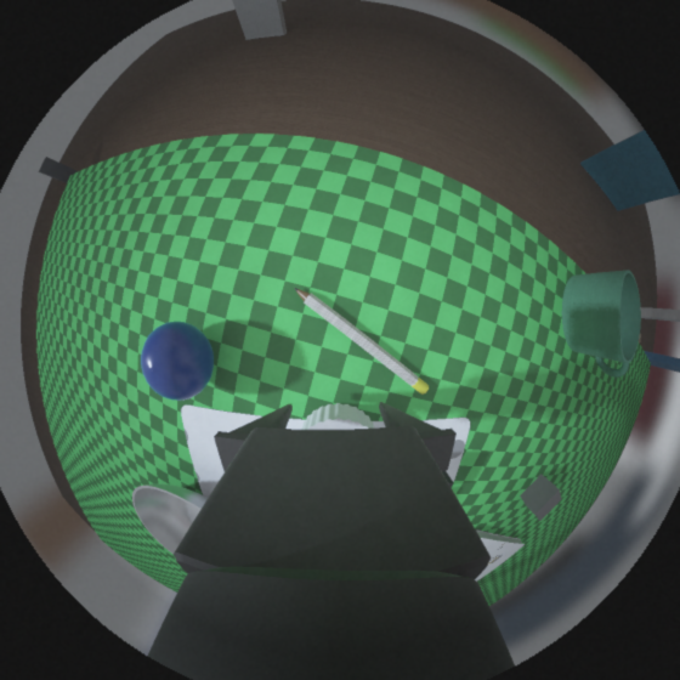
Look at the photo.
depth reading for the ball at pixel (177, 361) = 11.5 centimetres
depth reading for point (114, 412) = 17.1 centimetres
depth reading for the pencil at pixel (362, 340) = 15.7 centimetres
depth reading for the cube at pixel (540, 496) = 16.3 centimetres
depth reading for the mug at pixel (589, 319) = 12.6 centimetres
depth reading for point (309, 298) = 15.3 centimetres
